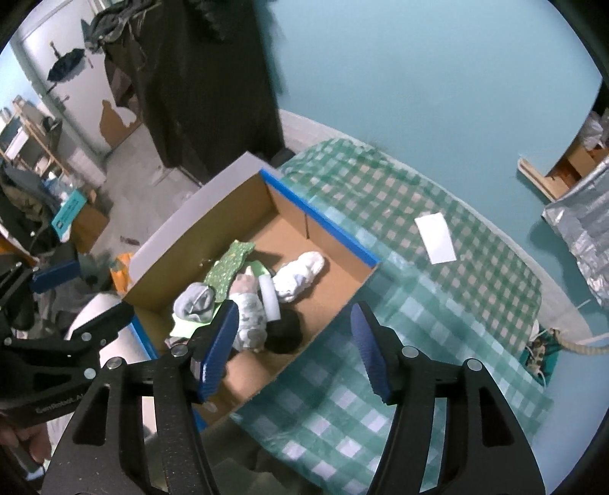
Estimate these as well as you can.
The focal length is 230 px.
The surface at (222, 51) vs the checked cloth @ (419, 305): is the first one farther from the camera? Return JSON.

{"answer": true}

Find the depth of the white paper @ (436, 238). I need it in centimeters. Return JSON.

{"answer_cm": 70.7}

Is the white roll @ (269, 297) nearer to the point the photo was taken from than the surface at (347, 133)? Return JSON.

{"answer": true}

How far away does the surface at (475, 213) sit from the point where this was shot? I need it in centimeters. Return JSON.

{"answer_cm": 68.9}

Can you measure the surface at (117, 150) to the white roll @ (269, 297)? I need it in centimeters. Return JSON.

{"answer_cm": 265.5}

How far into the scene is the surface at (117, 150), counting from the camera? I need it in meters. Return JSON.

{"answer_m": 1.833}

